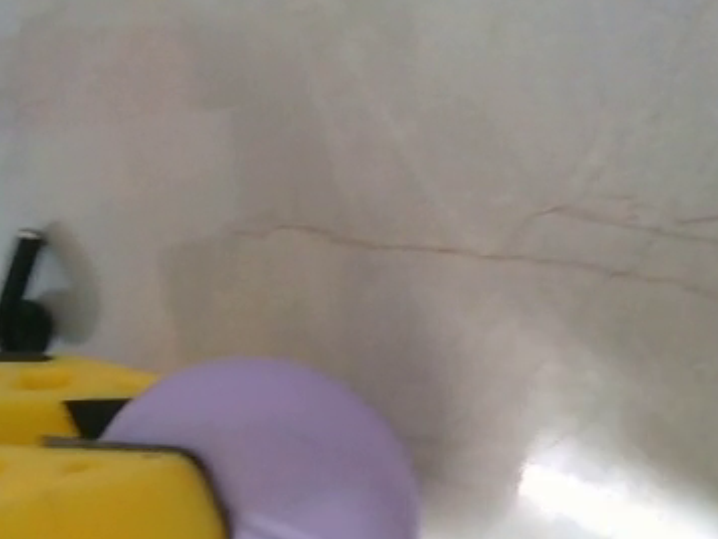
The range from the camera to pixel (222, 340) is 14.5 cm.
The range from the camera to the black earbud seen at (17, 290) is 16.8 cm.
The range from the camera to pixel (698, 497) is 9.8 cm.
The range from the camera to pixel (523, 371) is 10.8 cm.
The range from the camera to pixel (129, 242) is 15.3 cm.
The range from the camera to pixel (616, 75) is 9.2 cm.
